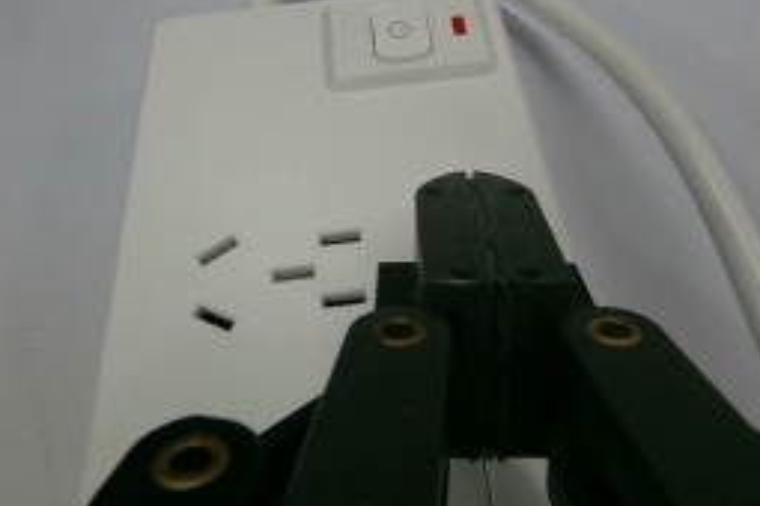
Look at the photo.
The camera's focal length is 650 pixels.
The real width of the switch at (x=397, y=19) is roughly 1.2 cm.
From where the picture was taken, the switch at (x=397, y=19) is about 15.1 cm away.
